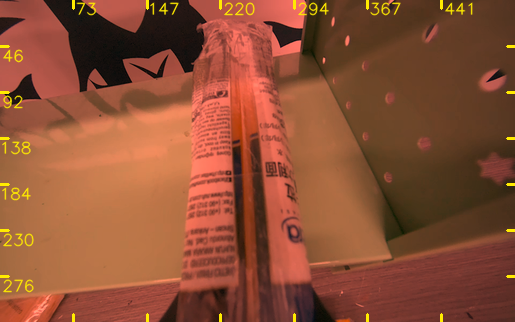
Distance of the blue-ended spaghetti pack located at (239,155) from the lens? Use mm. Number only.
86
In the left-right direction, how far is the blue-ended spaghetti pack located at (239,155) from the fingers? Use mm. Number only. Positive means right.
-2
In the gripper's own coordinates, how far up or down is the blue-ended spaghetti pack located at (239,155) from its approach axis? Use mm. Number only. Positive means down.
-51
